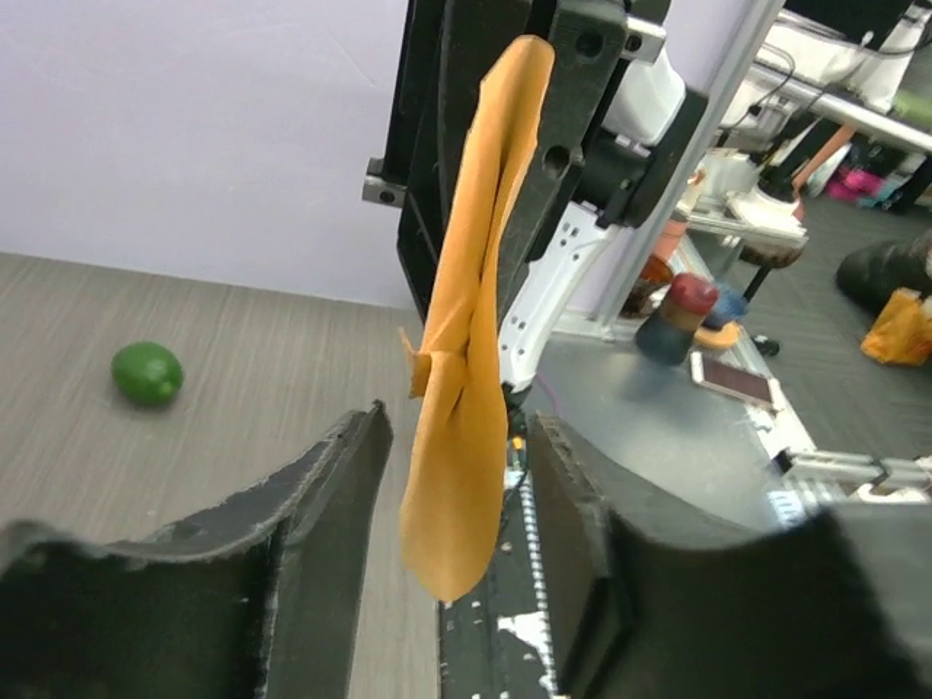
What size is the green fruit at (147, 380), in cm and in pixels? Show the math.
Physical size ≈ 7.3 cm
Endpoints: (147, 341), (147, 405)
Apparent size = 405 - 341 = 64 px
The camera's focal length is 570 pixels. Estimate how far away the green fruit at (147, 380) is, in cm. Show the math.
Depth = focal length * physical size / apparent size = 570 * 7.3 / 64 = 65.0 cm
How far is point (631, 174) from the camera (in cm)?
50.3
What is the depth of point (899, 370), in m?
2.667
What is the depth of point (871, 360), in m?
2.673
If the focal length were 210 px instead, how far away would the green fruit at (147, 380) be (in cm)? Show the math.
Depth = focal length * physical size / apparent size = 210 * 7.3 / 64 = 24.0 cm
